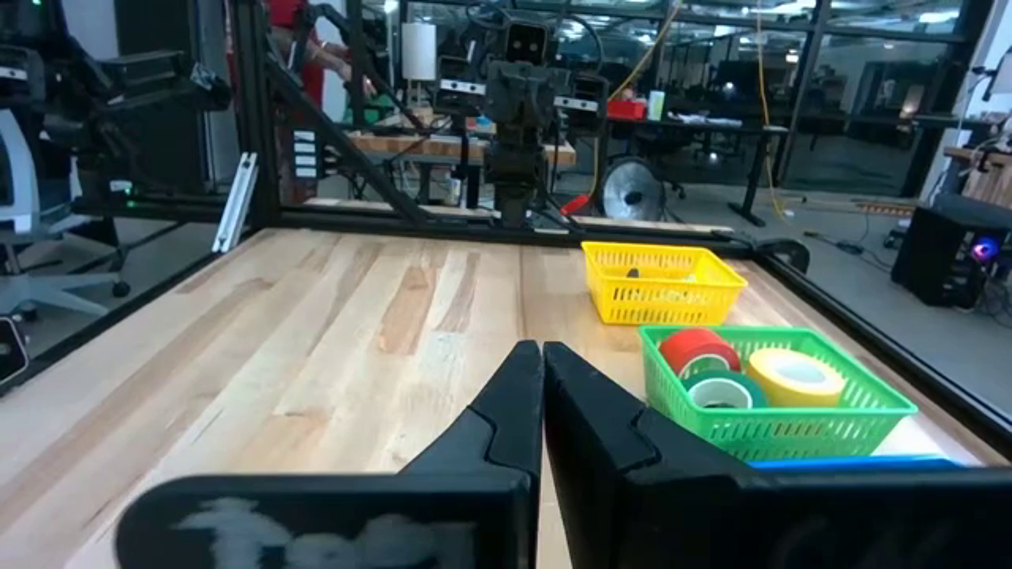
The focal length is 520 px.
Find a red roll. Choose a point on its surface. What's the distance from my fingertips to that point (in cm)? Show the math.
Where the fingertips would meet: pixel (552, 369), depth ≈ 10.9 cm
Red roll: pixel (693, 346), depth ≈ 37.7 cm
Forward = object depth − fingertip depth = 37.7 − 10.9 = 26.8 cm
Right of the fingertips ≈ 12.9 cm
Down from the fingertips ≈ 2.9 cm
Distance = √(forward² + right² + down²) = √(26.8² + 12.9² + 2.9²) = 29.9 cm
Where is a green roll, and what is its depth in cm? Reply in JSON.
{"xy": [721, 388], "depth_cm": 36.4}
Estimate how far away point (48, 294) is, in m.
2.088
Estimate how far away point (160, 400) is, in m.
0.367
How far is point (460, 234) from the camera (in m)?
0.754
